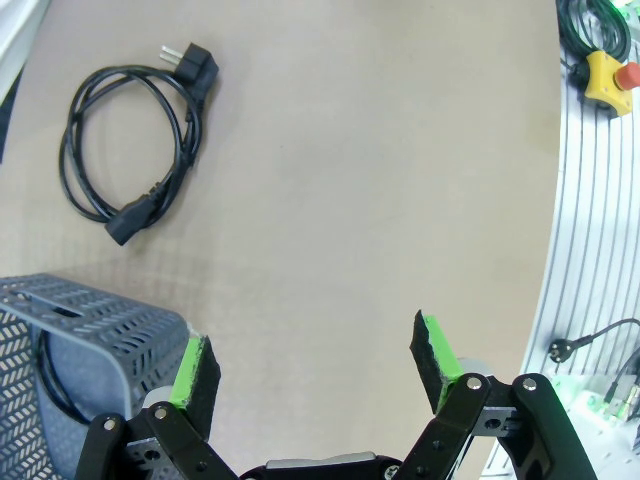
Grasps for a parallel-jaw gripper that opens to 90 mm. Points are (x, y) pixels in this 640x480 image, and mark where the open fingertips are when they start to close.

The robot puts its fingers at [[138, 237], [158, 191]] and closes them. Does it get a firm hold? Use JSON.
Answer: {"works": false, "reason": "too_narrow"}

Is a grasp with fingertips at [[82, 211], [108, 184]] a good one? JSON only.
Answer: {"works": true}

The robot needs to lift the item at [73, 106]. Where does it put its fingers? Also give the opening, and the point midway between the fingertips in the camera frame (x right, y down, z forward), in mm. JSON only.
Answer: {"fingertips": [[152, 115], [183, 48]], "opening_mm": 67, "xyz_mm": [-138, -147, 281]}

